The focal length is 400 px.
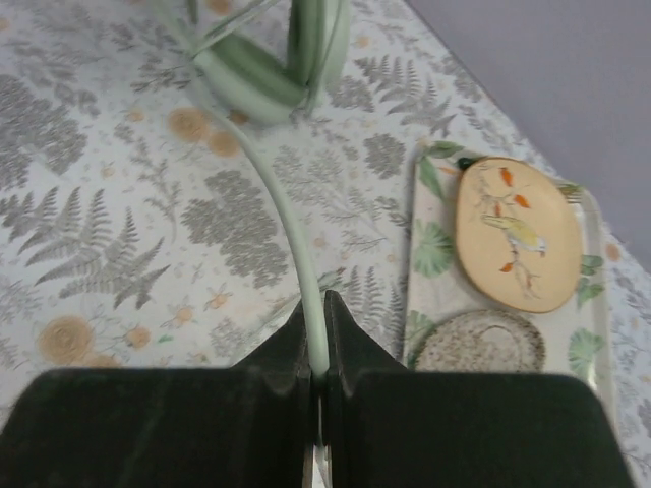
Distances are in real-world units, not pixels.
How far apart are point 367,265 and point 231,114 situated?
226 millimetres

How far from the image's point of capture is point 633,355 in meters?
0.559

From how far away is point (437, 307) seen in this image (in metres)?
0.463

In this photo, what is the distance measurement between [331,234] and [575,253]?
33.1cm

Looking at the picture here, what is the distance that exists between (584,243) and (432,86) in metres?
0.313

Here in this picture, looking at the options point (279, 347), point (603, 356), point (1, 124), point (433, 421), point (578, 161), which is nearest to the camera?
point (433, 421)

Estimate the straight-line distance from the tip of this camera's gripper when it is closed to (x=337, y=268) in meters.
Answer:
0.290

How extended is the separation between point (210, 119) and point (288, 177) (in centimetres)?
10.4

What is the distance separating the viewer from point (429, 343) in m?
0.437

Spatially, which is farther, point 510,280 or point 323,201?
point 510,280

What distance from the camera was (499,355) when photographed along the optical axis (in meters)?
0.467

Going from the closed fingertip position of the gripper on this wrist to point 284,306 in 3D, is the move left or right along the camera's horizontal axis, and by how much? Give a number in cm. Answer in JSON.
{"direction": "left", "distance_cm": 4.1}

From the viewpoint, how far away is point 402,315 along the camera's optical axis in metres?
0.452

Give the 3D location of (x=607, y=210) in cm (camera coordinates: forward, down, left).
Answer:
(59.9, -5.7, -42.7)

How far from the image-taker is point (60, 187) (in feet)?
1.200

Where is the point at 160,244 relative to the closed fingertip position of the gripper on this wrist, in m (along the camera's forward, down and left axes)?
(0.235, -0.023, 0.158)

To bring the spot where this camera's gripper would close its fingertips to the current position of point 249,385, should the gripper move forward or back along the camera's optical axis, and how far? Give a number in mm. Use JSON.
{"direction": "back", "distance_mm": 113}

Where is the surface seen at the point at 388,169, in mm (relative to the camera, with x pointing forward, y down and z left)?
(491, -97, -76)

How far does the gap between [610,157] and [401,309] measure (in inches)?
14.85

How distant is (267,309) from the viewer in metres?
0.404

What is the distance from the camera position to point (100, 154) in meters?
0.384

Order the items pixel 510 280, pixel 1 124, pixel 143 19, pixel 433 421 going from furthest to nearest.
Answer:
1. pixel 510 280
2. pixel 143 19
3. pixel 1 124
4. pixel 433 421

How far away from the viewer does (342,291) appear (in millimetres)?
435

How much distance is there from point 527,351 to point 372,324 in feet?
0.650

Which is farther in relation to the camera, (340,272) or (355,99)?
(355,99)

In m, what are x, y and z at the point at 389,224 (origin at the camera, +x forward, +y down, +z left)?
(0.474, -0.029, -0.075)

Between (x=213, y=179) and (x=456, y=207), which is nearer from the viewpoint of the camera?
(x=213, y=179)
